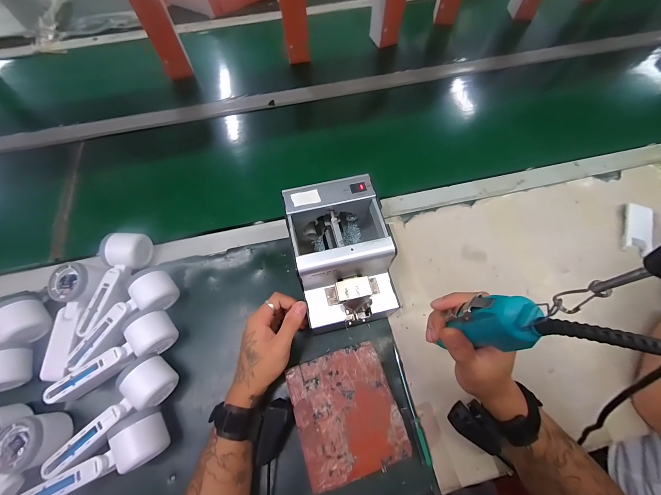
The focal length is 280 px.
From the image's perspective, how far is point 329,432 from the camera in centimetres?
36.0

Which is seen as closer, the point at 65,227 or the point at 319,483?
the point at 319,483

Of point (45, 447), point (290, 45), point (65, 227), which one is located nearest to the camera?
point (45, 447)

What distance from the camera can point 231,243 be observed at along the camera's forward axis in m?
0.51

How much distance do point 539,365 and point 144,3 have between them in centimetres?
96.8

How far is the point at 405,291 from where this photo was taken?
1.542ft

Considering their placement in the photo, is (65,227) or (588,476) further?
(65,227)

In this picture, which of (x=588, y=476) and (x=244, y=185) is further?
(x=244, y=185)

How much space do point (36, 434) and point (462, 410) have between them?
52.4 cm

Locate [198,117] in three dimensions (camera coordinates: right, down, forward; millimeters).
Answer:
(-319, -315, 685)

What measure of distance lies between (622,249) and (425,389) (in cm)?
42.7

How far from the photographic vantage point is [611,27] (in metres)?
1.08

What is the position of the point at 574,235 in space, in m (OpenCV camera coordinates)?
(0.445, -0.022, 0.519)

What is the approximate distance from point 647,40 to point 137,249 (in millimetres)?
1621

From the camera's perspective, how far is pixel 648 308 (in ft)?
1.50

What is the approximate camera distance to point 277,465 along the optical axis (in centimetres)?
37.7

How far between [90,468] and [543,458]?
20.83 inches

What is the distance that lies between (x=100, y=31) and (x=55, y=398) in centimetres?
92.8

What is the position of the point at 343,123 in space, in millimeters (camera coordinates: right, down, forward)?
(45, -421, 959)

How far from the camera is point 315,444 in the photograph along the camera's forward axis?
0.35 meters

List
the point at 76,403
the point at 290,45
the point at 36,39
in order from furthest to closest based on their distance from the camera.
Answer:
the point at 36,39
the point at 290,45
the point at 76,403

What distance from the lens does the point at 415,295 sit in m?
0.47

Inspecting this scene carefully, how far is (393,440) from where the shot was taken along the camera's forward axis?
1.161ft
